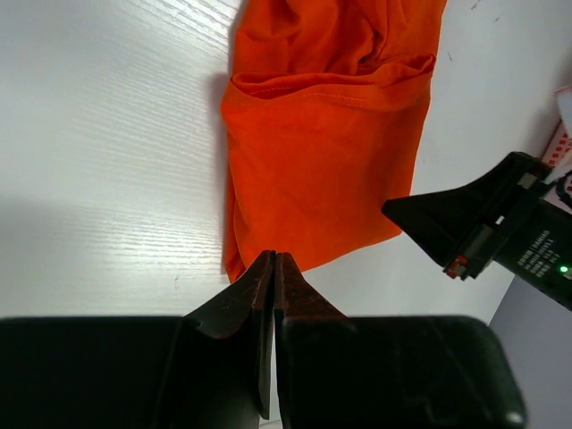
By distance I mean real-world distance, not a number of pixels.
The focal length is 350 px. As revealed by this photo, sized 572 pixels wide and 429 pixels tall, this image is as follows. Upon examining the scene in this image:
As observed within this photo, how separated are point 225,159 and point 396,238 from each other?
9.53 inches

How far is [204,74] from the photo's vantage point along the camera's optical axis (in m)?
0.228

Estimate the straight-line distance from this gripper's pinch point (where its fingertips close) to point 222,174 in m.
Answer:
0.131

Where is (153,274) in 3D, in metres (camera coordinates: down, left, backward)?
(0.042, 0.102, -0.263)

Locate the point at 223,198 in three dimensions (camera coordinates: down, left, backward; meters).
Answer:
(-0.016, 0.050, -0.271)

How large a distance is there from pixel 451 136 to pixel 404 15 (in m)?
0.173

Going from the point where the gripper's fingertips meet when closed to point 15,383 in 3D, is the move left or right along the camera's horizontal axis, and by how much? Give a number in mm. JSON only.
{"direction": "left", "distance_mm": 18}

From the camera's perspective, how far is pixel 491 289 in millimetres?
637

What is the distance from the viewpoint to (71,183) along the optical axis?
0.690 ft

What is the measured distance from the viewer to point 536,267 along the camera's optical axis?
0.236m

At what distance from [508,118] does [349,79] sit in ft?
1.036

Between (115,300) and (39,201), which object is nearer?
(39,201)

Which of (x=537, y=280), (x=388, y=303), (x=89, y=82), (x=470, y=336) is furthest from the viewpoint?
(x=388, y=303)

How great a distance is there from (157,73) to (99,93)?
1.41 inches

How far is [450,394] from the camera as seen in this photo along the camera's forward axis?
0.096ft

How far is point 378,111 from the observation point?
288 mm

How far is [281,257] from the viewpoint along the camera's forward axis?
0.436 ft

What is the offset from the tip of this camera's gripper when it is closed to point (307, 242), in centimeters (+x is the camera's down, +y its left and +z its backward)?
(0.4, -2.2, -16.0)

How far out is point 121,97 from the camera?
207mm

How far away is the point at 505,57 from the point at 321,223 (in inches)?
11.94

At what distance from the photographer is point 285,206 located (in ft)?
0.922

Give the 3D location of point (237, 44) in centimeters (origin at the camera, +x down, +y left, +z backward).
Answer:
(-11.4, 3.3, -22.6)

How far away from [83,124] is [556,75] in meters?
0.577

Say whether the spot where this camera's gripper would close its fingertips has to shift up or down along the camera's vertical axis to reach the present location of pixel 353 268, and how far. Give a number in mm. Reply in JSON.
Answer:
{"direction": "down", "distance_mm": 39}

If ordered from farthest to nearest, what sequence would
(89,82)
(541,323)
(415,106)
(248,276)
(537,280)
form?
(541,323) > (415,106) > (537,280) > (89,82) > (248,276)

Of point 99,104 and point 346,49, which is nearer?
point 99,104

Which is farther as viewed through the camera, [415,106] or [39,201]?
[415,106]
